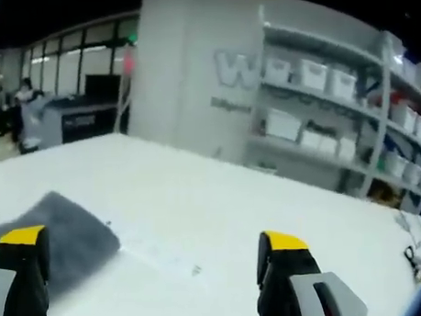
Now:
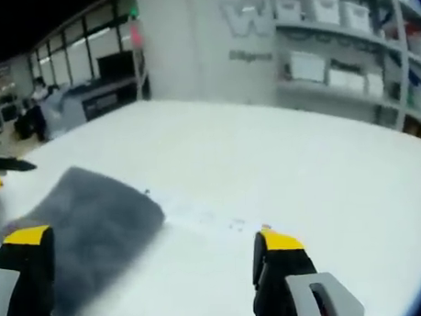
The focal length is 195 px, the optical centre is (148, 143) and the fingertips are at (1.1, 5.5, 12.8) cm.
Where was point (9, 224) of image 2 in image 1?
out of view
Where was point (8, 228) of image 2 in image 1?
out of view
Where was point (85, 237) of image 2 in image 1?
[60, 252]
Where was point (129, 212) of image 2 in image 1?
[93, 237]
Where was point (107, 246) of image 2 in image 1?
[75, 260]
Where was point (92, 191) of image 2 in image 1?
[67, 216]
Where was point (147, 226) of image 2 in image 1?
[104, 250]
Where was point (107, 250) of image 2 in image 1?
[75, 263]
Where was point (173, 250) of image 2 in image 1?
[124, 272]
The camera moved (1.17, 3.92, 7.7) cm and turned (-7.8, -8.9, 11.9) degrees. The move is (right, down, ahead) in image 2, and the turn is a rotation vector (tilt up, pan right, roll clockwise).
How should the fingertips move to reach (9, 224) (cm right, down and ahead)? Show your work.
In image 1: out of view, so can't triangulate
Depth ≈ 22.2 cm
Right of the camera ≈ -21.2 cm
Down from the camera ≈ 12.4 cm
From the fingertips = (right, down, depth) − fingertips = (-21.2, 12.4, 22.2) − (1.1, 5.5, 12.8) = (-22.3, 6.9, 9.4) cm
Is that point where the fingertips would close? no
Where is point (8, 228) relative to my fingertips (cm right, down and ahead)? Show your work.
In image 1: out of view, so can't triangulate
Depth ≈ 21.5 cm
Right of the camera ≈ -21.0 cm
Down from the camera ≈ 12.7 cm
From the fingertips = (right, down, depth) − fingertips = (-21.0, 12.7, 21.5) − (1.1, 5.5, 12.8) = (-22.1, 7.2, 8.7) cm
Is that point where the fingertips would close? no
